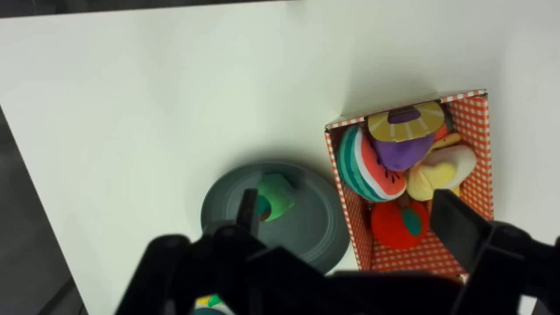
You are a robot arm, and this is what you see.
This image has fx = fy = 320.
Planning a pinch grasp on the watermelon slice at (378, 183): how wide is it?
4.9 cm

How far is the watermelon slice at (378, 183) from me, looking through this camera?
38.6 cm

